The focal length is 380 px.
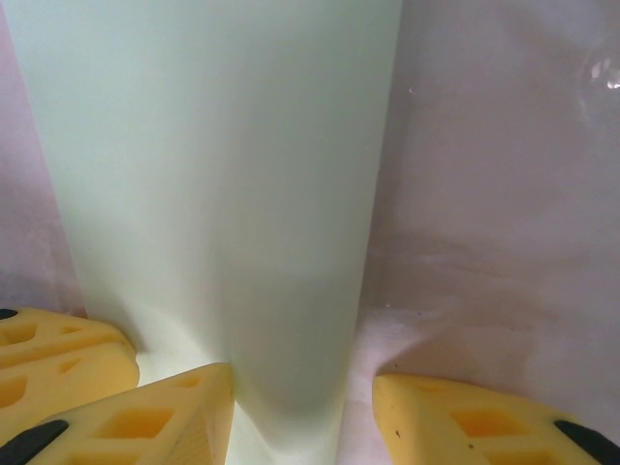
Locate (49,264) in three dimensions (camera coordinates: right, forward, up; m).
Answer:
(-0.075, 0.108, -0.008)

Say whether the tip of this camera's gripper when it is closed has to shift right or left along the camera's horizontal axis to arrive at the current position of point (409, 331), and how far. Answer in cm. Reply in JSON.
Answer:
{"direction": "right", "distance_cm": 1.9}

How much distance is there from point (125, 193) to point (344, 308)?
0.054 meters

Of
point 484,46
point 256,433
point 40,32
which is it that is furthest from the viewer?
point 256,433

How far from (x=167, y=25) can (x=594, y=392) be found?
0.097 meters

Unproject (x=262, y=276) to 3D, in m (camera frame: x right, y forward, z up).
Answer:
(-0.010, 0.080, -0.008)

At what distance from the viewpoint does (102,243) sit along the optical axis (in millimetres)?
94

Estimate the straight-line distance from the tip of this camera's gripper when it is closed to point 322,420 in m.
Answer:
0.010

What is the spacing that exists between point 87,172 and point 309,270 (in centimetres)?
5.5

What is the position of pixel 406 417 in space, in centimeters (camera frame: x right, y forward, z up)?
(1.9, 7.4, -3.5)

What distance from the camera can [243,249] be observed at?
78mm

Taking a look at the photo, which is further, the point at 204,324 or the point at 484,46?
the point at 204,324

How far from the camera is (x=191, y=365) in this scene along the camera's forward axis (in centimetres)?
10.3

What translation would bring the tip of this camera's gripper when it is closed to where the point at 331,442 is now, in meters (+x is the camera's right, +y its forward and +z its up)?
(0.005, 0.004, -0.017)

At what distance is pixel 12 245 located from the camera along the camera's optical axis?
11.1cm

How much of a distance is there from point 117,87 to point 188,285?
4.4cm

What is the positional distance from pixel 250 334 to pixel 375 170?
0.049 m

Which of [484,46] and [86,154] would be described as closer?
[484,46]

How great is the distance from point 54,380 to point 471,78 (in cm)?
10.3

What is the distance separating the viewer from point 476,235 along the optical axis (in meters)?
0.061

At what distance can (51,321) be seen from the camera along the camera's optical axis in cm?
10.5

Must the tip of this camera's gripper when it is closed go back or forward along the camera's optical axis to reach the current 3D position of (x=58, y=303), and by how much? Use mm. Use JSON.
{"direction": "forward", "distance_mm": 22}

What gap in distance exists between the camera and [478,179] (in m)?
0.057

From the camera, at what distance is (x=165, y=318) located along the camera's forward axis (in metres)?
0.097

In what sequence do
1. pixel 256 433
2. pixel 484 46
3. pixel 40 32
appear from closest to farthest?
pixel 484 46
pixel 40 32
pixel 256 433

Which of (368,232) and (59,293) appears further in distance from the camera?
(59,293)

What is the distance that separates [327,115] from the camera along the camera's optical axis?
6.1 centimetres
